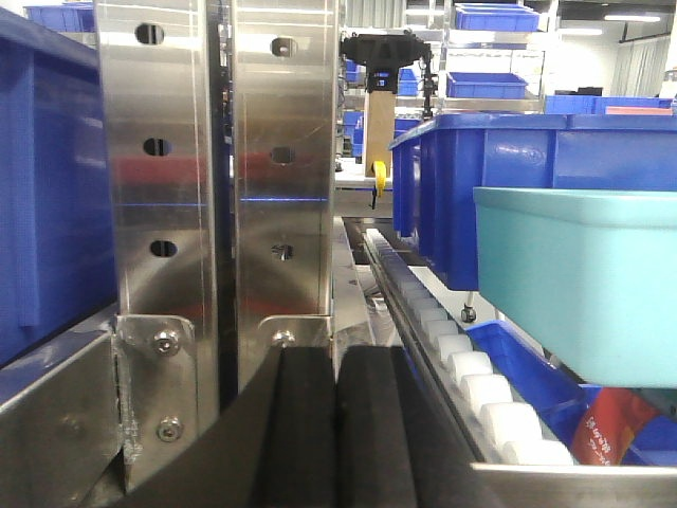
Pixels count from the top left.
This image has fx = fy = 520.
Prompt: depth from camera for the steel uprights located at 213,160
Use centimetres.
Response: Approximately 24.5 centimetres.

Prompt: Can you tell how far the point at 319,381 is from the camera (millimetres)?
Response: The point at 319,381 sits about 102 millimetres away.

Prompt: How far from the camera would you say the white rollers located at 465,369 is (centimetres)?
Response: Around 34.4 centimetres.

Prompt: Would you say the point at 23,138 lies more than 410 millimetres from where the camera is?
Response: no

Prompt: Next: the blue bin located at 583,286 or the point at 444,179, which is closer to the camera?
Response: It's the blue bin located at 583,286.

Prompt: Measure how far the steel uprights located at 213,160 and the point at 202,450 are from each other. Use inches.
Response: Estimated: 7.1 inches.

